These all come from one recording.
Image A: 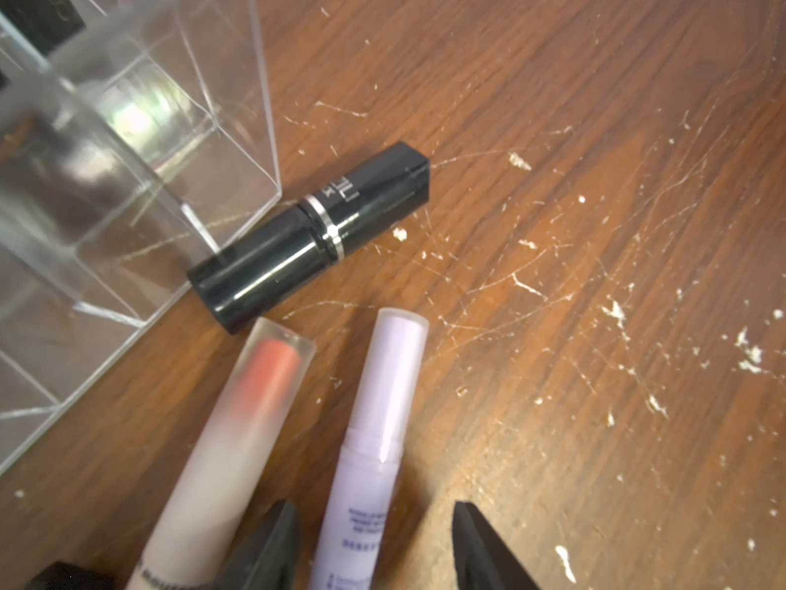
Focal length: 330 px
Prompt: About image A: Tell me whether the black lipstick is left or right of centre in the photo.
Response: left

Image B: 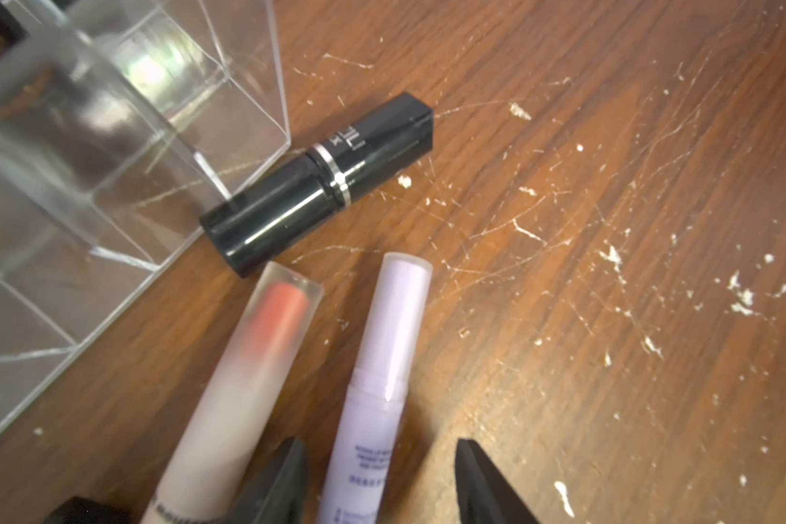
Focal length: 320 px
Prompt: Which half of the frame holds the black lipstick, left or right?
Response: left

